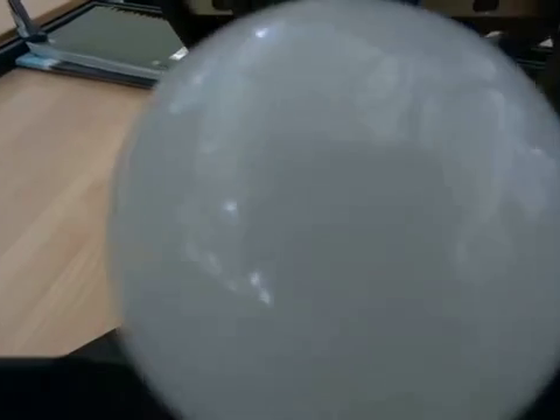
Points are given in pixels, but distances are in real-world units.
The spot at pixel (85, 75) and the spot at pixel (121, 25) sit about 10.3 centimeters from each other.
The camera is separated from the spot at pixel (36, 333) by 19.5 centimeters.
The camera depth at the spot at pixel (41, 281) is 21.7 centimeters.
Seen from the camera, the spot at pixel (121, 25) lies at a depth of 44.9 centimeters.
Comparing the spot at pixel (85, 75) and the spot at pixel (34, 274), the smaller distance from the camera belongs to the spot at pixel (34, 274).
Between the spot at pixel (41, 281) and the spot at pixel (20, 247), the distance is 3.4 centimeters.
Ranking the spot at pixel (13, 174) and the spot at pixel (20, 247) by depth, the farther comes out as the spot at pixel (13, 174).
